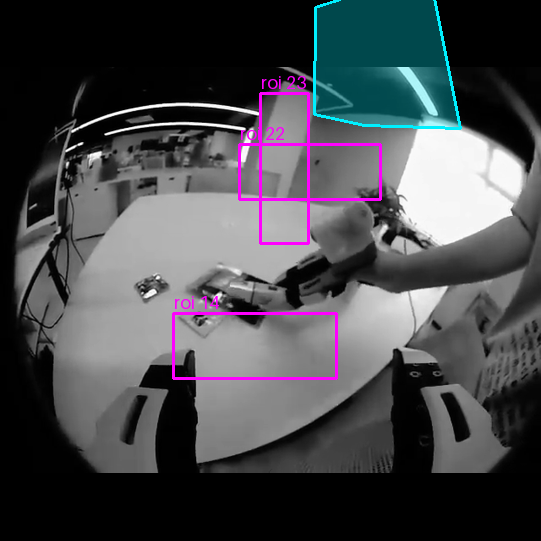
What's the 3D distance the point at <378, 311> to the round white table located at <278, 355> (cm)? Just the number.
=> 28.0
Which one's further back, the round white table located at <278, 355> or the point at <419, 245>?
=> point at <419, 245>
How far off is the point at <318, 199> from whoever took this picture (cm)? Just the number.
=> 296.9
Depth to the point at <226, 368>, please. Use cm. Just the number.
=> 20.7
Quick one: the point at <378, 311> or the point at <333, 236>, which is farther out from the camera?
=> point at <378, 311>
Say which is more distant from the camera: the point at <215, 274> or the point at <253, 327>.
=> point at <215, 274>
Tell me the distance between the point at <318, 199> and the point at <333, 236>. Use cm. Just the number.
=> 311.2
